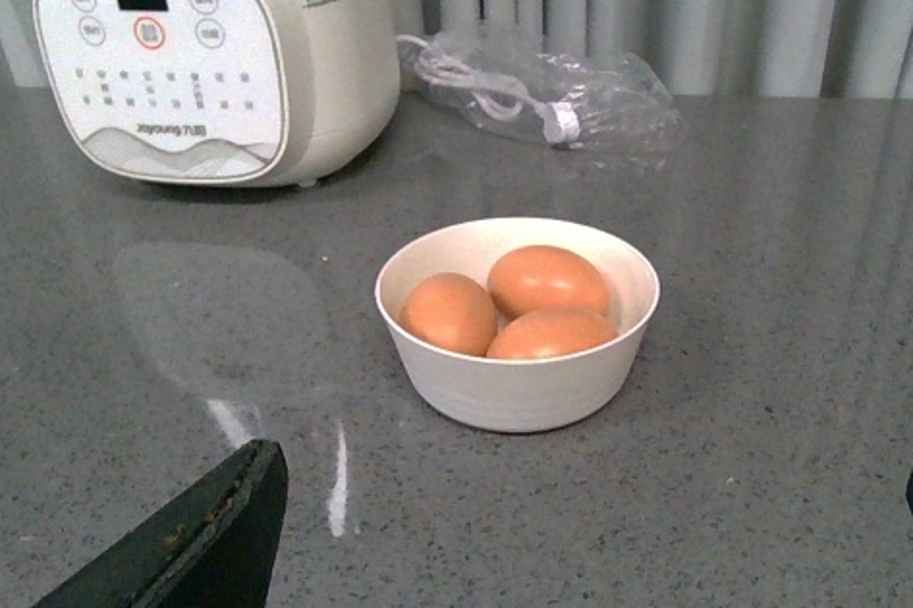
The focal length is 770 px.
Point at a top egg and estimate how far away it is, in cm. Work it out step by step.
Pixel: (533, 278)
Endpoints: (487, 282), (604, 280)
Span in the image = sqrt((604 - 487)^2 + (282 - 280)^2) = 117 px
Physical span ≈ 5.4 cm
Depth = focal length * physical span / span in the image = 770 * 5.4 / 117 = 35.5 cm
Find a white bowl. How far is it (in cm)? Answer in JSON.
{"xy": [487, 394], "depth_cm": 29.0}
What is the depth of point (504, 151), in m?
0.587
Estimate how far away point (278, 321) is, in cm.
38.2
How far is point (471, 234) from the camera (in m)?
0.366
